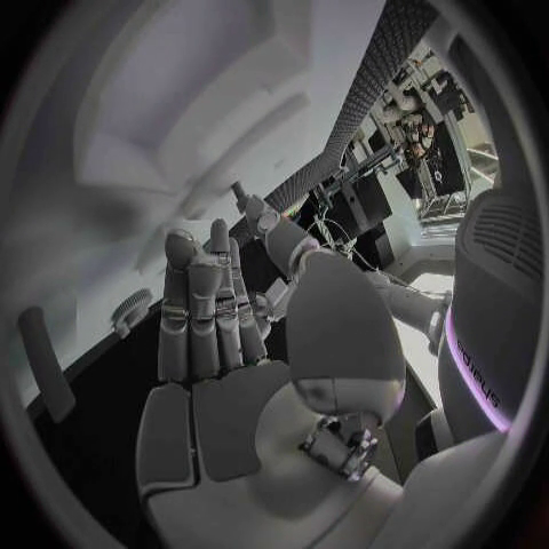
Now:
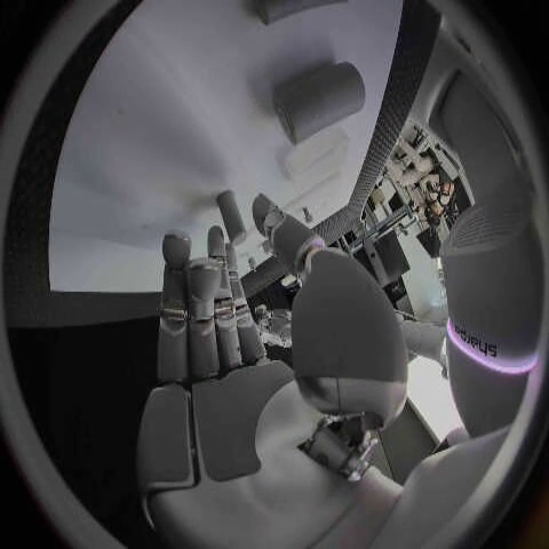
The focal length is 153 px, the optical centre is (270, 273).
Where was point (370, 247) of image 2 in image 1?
[348, 191]
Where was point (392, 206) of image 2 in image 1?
[373, 145]
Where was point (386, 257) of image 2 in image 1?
[366, 201]
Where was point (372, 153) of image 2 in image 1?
[368, 69]
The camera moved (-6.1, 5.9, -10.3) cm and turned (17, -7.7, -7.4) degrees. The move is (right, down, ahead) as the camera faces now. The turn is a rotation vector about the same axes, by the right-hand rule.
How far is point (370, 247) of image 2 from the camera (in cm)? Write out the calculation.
Match in image 1: (348, 191)
Lens distortion: too large to triangulate
Depth ≈ 104.5 cm
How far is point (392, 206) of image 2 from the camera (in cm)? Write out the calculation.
Match in image 1: (373, 145)
Lens distortion: too large to triangulate
Depth ≈ 112.9 cm
